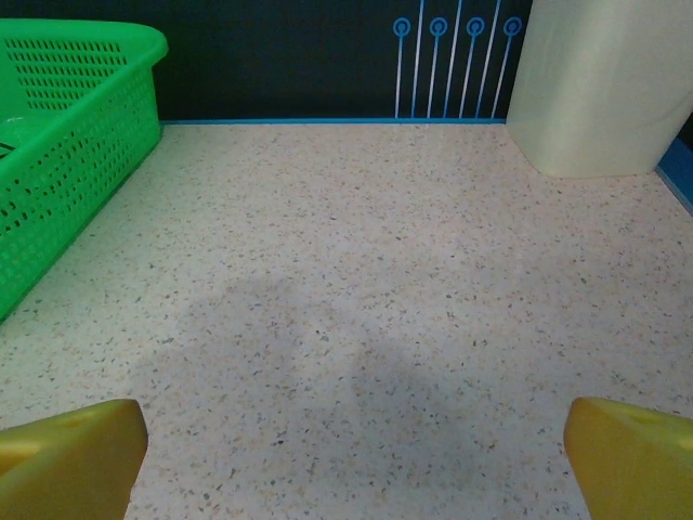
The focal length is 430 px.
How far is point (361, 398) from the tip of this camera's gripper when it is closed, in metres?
0.156

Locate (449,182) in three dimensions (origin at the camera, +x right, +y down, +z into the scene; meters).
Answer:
(0.092, -0.074, 0.385)

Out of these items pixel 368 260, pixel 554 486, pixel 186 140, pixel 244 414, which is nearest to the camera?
pixel 554 486

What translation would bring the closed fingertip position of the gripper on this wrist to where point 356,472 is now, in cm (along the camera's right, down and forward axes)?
(0.3, 7.2, 12.2)

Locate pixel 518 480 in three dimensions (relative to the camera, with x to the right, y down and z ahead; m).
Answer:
(0.085, 0.108, 0.211)

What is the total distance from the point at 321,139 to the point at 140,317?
10.03 inches

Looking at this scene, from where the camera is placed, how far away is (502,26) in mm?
420

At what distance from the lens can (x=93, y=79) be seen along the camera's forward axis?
0.440 metres

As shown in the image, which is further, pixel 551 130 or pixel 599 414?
pixel 551 130

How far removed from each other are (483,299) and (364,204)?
13.3 cm

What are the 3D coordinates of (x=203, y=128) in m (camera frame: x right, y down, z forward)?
(-0.160, -0.150, 0.464)

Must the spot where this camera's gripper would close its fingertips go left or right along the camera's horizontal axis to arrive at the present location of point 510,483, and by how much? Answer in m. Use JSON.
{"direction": "right", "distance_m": 0.080}

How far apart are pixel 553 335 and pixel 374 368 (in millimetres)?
118

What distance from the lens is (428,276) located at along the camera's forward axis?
1.005 feet

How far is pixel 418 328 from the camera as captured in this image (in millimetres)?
275

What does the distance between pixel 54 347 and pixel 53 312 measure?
32 millimetres

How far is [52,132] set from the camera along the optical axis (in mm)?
268

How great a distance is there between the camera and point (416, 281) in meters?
0.303

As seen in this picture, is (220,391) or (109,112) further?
(109,112)

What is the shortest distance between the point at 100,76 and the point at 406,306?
1.314ft

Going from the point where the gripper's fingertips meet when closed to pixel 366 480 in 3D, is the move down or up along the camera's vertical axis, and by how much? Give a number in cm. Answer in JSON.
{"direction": "down", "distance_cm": 7.4}

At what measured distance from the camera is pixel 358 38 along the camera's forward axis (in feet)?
1.425

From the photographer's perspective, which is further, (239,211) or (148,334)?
(239,211)

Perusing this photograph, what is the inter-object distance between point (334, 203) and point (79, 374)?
223 millimetres

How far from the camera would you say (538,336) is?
0.882ft

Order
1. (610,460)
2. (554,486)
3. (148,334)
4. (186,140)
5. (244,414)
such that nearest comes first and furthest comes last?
1. (610,460)
2. (554,486)
3. (244,414)
4. (148,334)
5. (186,140)

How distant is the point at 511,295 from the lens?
29.3 centimetres
